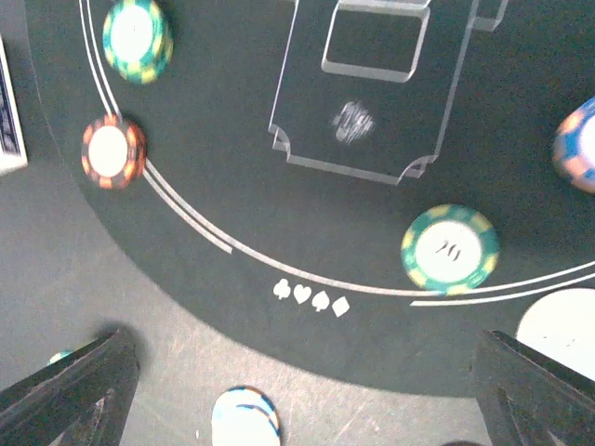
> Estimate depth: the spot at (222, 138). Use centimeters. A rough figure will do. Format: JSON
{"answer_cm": 20}
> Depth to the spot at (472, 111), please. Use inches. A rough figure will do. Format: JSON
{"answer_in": 7}
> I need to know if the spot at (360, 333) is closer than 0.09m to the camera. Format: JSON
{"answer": false}
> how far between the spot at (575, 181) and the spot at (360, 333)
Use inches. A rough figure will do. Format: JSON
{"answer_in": 5}
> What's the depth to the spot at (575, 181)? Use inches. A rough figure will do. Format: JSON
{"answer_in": 6}
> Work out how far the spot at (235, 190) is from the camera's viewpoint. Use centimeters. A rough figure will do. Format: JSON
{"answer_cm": 20}
